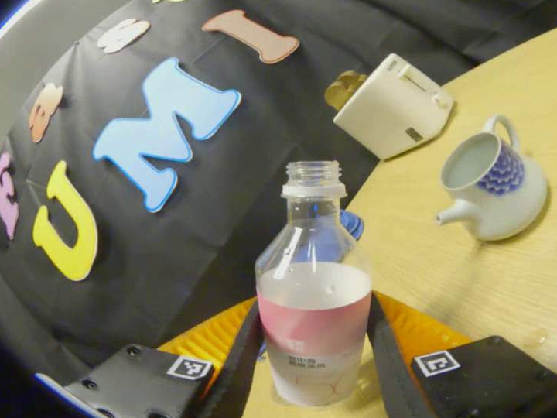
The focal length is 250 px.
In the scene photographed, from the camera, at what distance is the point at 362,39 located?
0.529 m

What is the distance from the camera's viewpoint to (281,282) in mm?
113

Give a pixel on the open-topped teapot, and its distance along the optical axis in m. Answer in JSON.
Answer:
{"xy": [493, 188], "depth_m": 0.115}

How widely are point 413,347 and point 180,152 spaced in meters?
0.601

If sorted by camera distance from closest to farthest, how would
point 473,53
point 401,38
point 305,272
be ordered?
point 305,272, point 473,53, point 401,38

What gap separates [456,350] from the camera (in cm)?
6.1

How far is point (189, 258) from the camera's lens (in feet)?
1.896

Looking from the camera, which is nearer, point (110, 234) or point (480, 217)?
point (480, 217)

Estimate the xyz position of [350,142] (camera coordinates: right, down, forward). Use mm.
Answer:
(180, -188, 579)

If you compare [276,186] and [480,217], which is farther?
[276,186]

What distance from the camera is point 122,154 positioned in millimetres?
543

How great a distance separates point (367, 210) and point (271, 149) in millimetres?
273

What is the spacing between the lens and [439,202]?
0.835ft

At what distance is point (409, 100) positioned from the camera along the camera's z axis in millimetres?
323

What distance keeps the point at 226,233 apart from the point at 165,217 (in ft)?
0.519

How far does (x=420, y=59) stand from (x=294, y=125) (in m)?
0.409

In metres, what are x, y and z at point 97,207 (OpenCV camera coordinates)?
(-0.507, 0.006, 0.553)

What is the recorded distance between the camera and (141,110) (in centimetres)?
54.1
